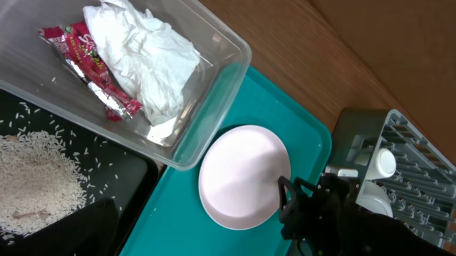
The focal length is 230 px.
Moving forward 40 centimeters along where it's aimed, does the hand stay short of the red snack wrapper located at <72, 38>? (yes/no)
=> no
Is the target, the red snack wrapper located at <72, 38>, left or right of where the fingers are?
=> Left, as far as I can tell.
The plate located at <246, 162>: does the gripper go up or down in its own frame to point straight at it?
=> In the gripper's own frame, pointing straight at the plate located at <246, 162> requires the gripper to move down.
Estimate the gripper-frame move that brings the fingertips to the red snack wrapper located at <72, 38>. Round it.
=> Go 19 centimeters left, 5 centimeters up and 22 centimeters forward.
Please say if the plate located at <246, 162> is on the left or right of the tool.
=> Going by the photo, right.
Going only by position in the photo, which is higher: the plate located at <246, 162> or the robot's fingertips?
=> The plate located at <246, 162> is higher in the photo.
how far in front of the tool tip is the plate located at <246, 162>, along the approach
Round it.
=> About 28 centimeters.
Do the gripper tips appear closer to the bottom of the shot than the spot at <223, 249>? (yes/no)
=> No.
